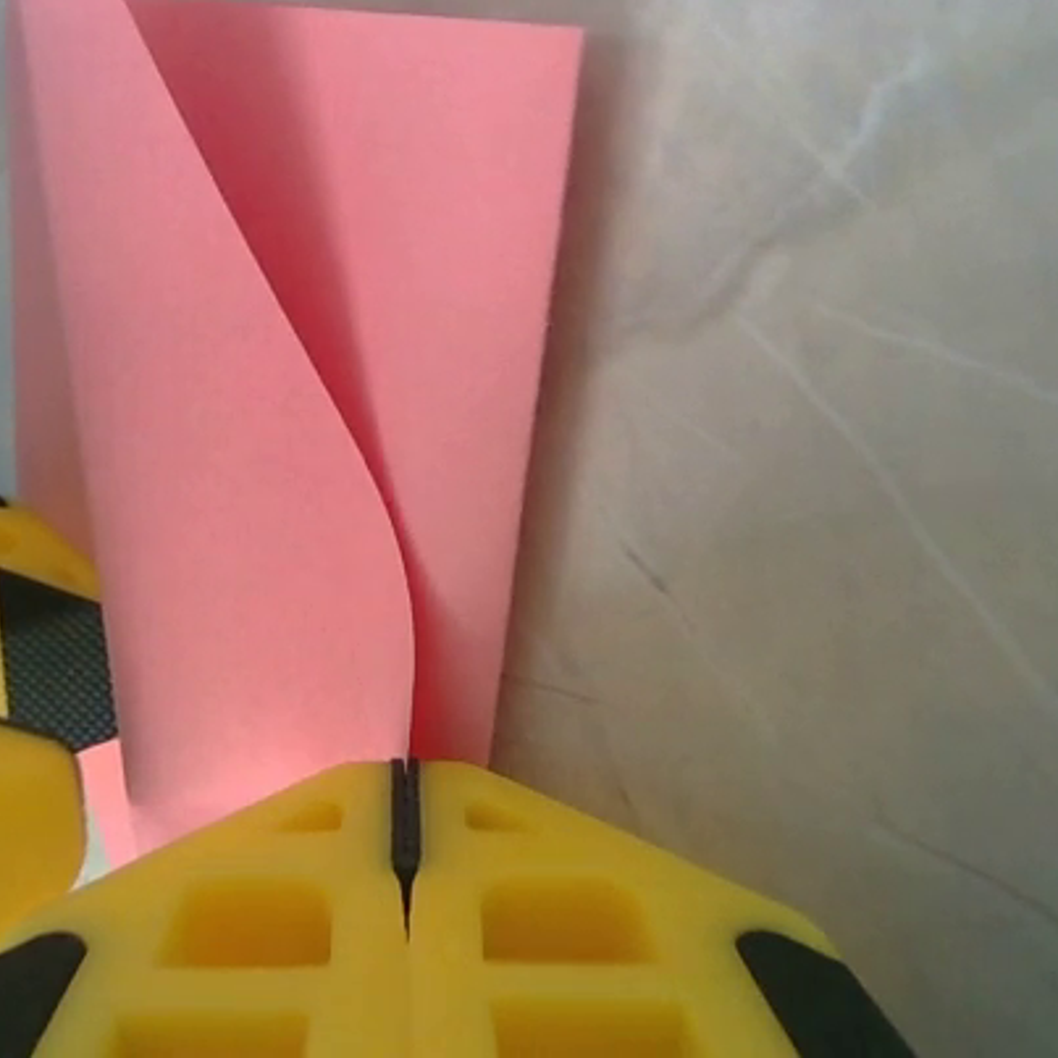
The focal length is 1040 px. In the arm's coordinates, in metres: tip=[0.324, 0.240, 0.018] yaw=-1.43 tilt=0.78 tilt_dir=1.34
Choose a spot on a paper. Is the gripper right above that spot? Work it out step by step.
Paper: at (290, 211)
Spot straight below the gripper: (473, 779)
Gap right in the image ~ -0.019 m
Gap up in the image ~ 0.054 m
Image right, in the arm's axes = (cos(yaw), sin(yaw)) = (cos(-1.43), sin(-1.43)) = (0.140, -0.990)
Image up, in the arm's axes = (-sin(yaw), cos(yaw)) = (0.990, 0.140)
Move = gap right * image right + gap up * image up = -0.019 * (0.140, -0.990) + 0.054 * (0.990, 0.140) = (0.051, 0.026) m
Target = tip + move = (0.324, 0.240) + (0.051, 0.026) = (0.375, 0.266) m
Distance to move = sqrt(0.051**2 + 0.026**2) = 0.057 m
Lined up (within 0.02 m)? 0.057 >= 0.02, so no
